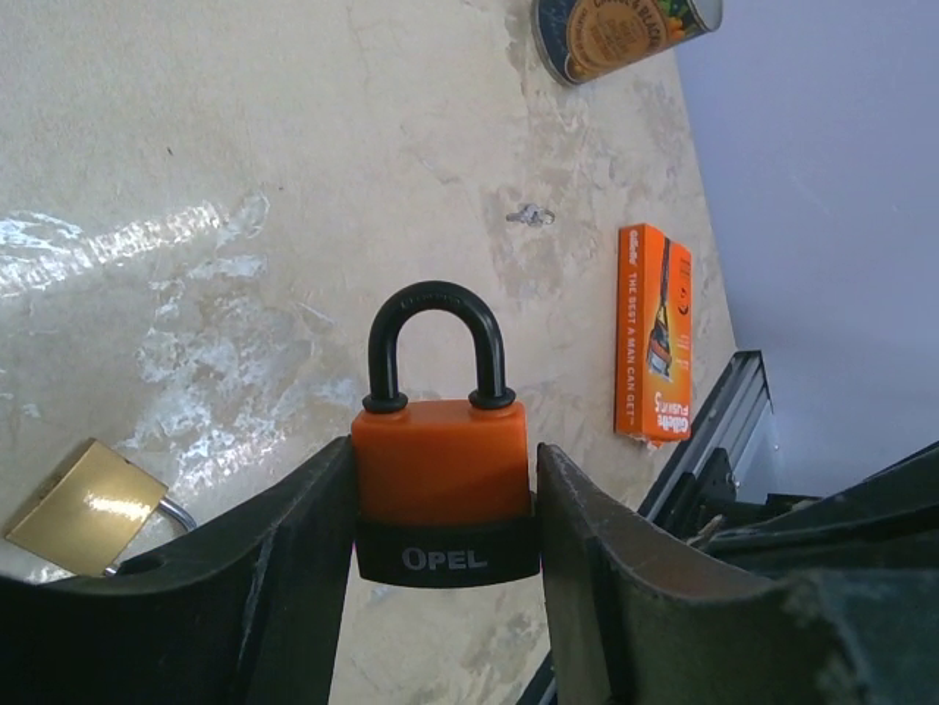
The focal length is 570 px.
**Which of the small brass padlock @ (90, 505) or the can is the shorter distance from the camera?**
the small brass padlock

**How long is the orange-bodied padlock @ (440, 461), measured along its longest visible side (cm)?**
7.1 cm

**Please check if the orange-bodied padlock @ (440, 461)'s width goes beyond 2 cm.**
yes

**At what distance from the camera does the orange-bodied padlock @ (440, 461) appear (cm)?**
13.1 cm

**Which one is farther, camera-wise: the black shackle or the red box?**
the red box

